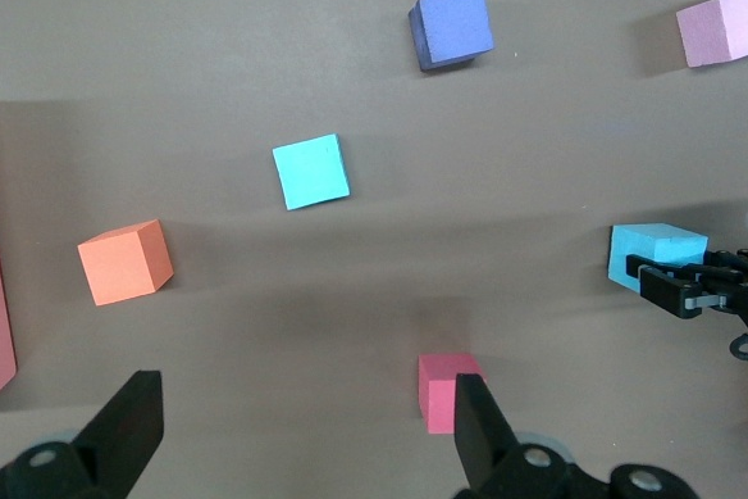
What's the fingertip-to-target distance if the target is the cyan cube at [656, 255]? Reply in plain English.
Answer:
The cyan cube at [656, 255] lies roughly 43.6 cm from the fingertips.
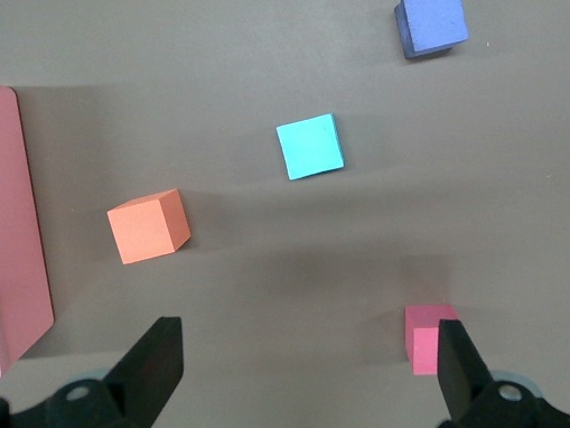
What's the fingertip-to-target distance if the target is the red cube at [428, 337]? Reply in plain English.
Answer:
The red cube at [428, 337] lies roughly 38.0 cm from the fingertips.
